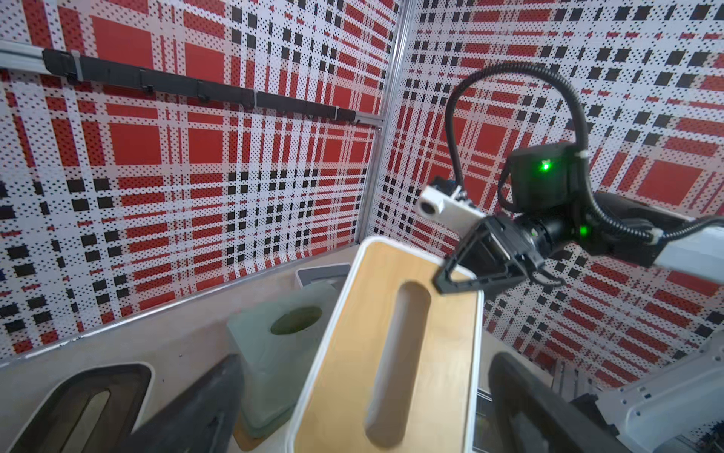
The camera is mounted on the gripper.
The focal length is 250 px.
Input: How far is it from the fingertips to the mint-green squarish box located at (274, 364)?
A. 26.0 cm B. 9.0 cm C. 15.3 cm D. 44.1 cm
Output: A.
